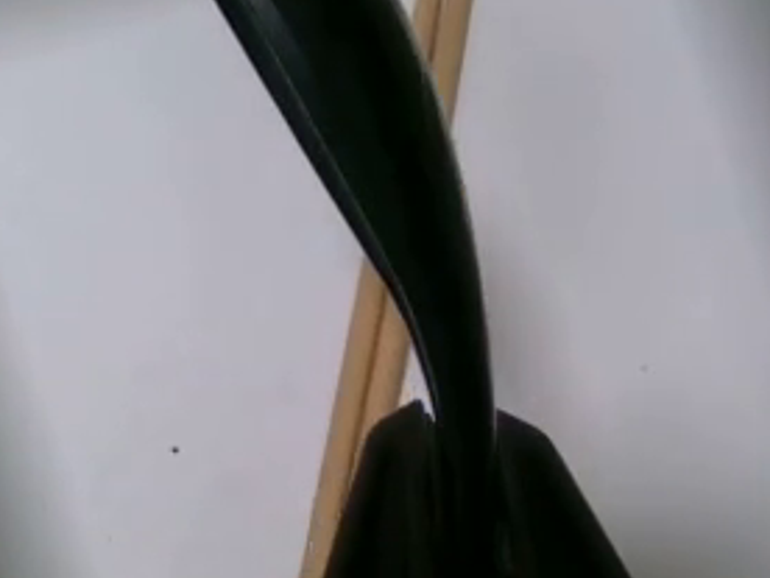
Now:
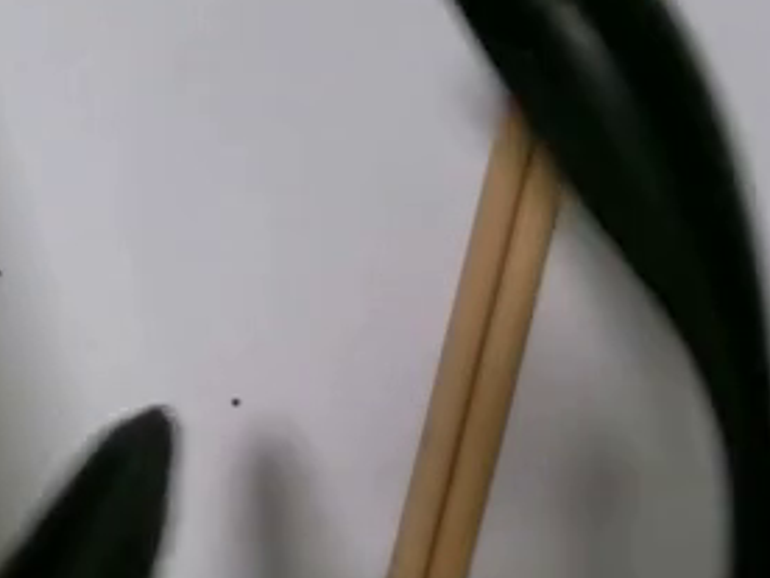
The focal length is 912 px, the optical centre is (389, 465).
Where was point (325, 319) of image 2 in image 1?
[244, 383]
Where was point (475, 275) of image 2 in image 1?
[359, 343]
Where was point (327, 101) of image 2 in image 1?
[239, 215]
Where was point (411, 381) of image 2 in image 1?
[313, 428]
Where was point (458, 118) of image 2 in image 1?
[340, 224]
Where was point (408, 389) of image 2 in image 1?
[311, 435]
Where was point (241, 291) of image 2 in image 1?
[178, 364]
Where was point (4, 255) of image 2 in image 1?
out of view
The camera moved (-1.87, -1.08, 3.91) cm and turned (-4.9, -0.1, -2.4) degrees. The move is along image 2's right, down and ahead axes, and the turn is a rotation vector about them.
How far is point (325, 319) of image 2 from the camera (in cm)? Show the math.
Same point in image 1: (244, 383)
Lens distortion: small
With the camera's turn undone = (244, 383) rotated by (4.9, 0.1, 2.4) degrees = (249, 298)
Parallax in x = 249 − 325 = -76 px
Pixels from centre = 249 − 389 = -140 px
Depth = (focal length × move right − pixels from centre × move ahead) / parallax = (912 × (-1.87) − (-140) × 3.91) / (-76) = (-1705.44 − (-547.4)) / (-76) = -1158.04 / (-76) = 15.2 cm
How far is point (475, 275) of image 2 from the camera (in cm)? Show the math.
Same point in image 1: (359, 343)
Lens distortion: small
With the camera's turn undone = (359, 343) rotated by (4.9, 0.1, 2.4) degrees = (367, 261)
Parallax in x = 367 − 475 = -108 px
Pixels from centre = 367 − 389 = -22 px
Depth = (focal length × move right − pixels from centre × move ahead) / parallax = (912 × (-1.87) − (-22) × 3.91) / (-108) = (-1705.44 − (-86.02)) / (-108) = -1619.42 / (-108) = 15.0 cm
